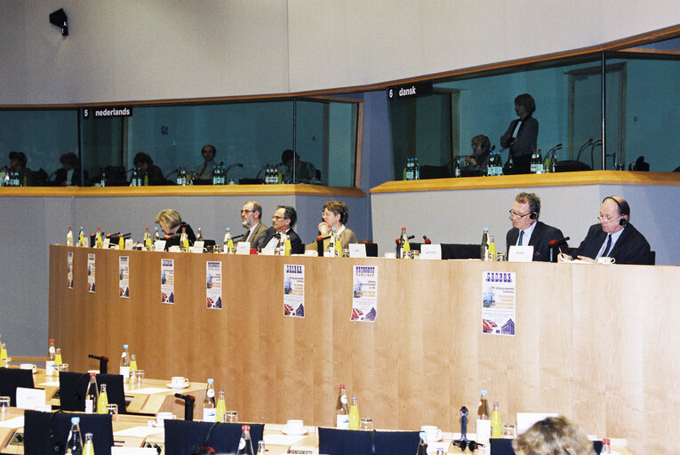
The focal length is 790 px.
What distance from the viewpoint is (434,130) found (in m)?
8.37

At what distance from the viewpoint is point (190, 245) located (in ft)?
25.6

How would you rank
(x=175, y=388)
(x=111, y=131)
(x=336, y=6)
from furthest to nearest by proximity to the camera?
(x=111, y=131) → (x=336, y=6) → (x=175, y=388)

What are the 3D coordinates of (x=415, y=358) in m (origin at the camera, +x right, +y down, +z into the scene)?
(0.48, 0.83, 4.97)

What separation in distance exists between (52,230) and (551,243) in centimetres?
755

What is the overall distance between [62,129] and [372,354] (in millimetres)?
6924

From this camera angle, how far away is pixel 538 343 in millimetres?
4426

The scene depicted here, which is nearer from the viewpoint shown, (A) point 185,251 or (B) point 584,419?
(B) point 584,419

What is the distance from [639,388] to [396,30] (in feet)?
16.6

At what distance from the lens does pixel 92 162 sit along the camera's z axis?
10.4 metres

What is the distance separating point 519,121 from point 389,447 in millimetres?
4866

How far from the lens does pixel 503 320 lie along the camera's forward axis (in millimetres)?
4562

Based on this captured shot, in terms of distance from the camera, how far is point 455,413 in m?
4.79

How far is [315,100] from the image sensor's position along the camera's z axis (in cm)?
930

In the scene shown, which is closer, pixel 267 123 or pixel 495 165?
pixel 495 165

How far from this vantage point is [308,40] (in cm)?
884

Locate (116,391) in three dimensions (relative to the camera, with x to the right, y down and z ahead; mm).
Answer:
(-1320, 970, 4660)

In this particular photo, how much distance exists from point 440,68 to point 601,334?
13.8 ft

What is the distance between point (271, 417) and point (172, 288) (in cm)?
147

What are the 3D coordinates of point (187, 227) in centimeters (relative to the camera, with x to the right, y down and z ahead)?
(-154, 0, 792)

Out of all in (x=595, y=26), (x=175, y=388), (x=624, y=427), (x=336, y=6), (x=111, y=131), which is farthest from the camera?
(x=111, y=131)

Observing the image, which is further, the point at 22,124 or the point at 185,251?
the point at 22,124

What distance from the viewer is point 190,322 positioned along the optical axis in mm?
6336
